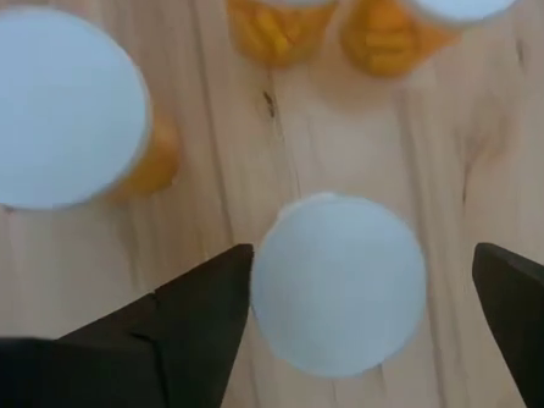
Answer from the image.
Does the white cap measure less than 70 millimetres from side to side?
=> Yes.
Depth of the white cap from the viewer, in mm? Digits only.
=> 96
